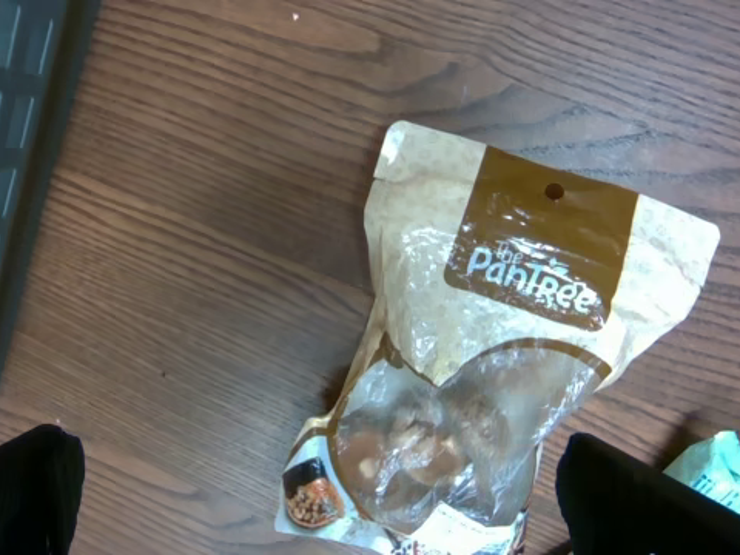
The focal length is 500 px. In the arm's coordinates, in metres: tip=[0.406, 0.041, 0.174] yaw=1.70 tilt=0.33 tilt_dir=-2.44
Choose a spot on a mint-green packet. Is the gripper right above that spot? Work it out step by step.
Mint-green packet: pixel (711, 469)
Going straight down, the gripper lands at: (373, 293)
Error right in the image ≈ 0.156 m
Error up in the image ≈ -0.073 m
Image right, in the arm's axes = (cos(yaw), sin(yaw)) = (cos(1.70), sin(1.70)) = (-0.129, 0.992)
Image up, in the arm's axes = (-sin(yaw), cos(yaw)) = (-0.992, -0.129)
Move = error right * image right + error up * image up = 0.156 * (-0.129, 0.992) + (-0.073) * (-0.992, -0.129) = (0.052, 0.164) m
Goal = tip + move = (0.406, 0.041) + (0.052, 0.164) = (0.458, 0.205) m
Distance to move = sqrt(0.052^2 + 0.164^2) = 0.172 m
Lined up (within 0.02 m)? 0.172 >= 0.02, so no
